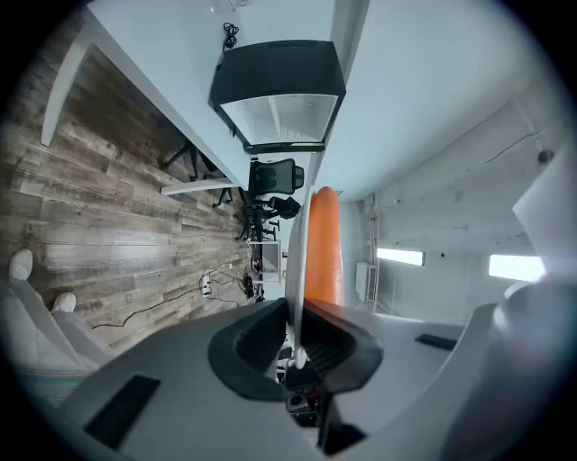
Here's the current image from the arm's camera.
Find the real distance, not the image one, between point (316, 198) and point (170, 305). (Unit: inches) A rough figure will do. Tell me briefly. Around 56 in.
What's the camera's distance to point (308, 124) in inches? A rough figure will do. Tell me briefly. Somewhere near 26 in.
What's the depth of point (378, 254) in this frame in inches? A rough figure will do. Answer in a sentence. It's about 98 in away.
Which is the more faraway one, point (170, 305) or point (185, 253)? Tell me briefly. Point (185, 253), by depth.
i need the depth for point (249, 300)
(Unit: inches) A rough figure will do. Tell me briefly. 108 in or so.
